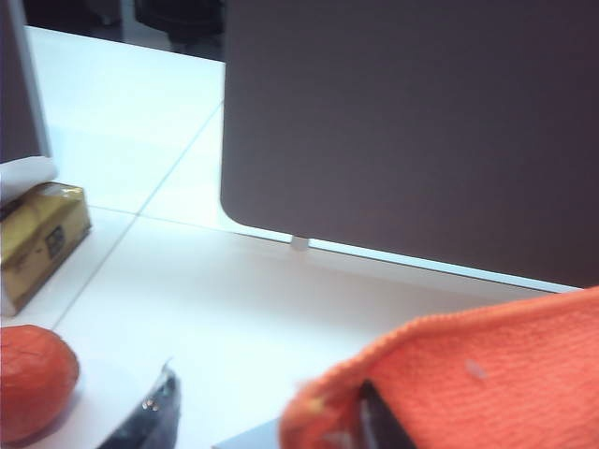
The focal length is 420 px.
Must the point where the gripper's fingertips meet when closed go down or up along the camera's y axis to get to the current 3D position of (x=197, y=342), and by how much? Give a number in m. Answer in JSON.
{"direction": "down", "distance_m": 0.068}

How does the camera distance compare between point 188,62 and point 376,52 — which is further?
point 188,62

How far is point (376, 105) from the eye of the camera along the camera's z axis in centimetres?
40.8

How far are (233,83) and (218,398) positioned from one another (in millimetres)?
282

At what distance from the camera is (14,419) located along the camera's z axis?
0.863 ft

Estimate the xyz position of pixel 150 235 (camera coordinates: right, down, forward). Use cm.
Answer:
(-18.3, 1.1, 49.6)

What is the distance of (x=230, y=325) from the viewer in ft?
1.332

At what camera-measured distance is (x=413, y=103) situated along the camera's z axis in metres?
0.405

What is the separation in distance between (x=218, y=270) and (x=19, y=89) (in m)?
0.275

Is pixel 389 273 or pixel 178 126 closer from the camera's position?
pixel 389 273

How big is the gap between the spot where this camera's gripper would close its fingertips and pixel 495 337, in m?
0.065

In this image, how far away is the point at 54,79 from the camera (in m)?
0.833

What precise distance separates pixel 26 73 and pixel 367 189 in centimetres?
36.6

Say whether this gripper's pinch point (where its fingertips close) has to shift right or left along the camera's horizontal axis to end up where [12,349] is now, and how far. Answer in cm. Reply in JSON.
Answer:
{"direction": "left", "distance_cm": 17.7}

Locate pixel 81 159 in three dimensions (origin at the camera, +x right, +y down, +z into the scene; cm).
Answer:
(-32.1, -9.4, 60.8)

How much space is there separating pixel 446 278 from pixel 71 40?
1.058m

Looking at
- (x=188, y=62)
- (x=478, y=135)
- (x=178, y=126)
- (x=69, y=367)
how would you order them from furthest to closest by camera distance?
(x=188, y=62)
(x=178, y=126)
(x=478, y=135)
(x=69, y=367)

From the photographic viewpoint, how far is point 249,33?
0.380m

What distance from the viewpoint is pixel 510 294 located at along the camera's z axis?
0.516 metres

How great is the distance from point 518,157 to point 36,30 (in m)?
1.189

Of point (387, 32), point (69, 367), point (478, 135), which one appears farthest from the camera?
point (478, 135)

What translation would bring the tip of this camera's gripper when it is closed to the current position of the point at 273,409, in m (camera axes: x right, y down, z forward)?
(-0.018, 0.110, 0.249)

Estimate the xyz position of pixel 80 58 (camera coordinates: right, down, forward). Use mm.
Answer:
(-509, -376, 959)

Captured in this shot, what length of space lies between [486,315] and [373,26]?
32.1 centimetres

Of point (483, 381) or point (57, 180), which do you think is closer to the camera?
point (483, 381)

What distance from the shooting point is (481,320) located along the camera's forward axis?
4.53 inches

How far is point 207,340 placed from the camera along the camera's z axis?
387mm
